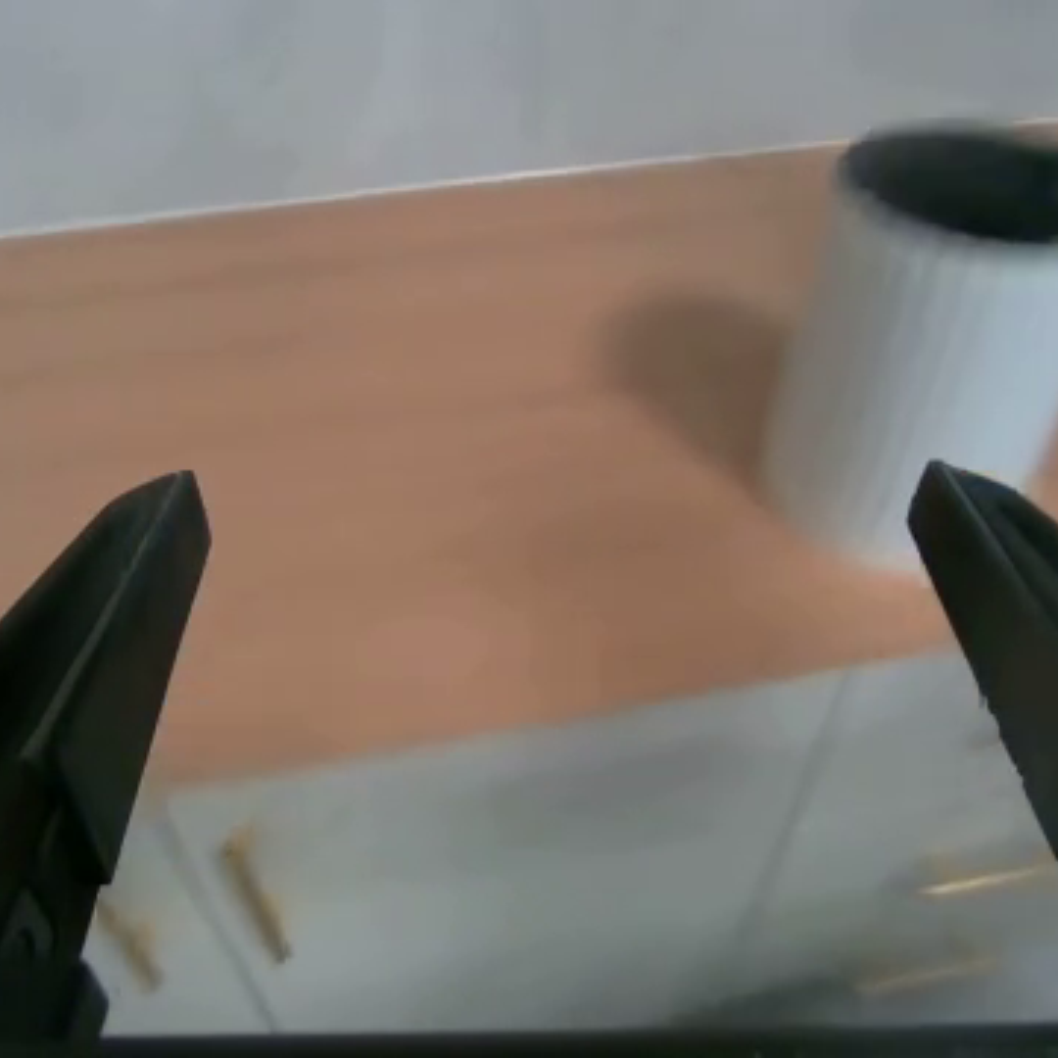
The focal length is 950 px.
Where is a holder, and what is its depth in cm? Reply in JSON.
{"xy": [924, 371], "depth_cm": 44.6}
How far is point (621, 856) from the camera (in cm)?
67.0
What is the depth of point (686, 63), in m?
0.876
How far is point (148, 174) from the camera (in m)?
0.848
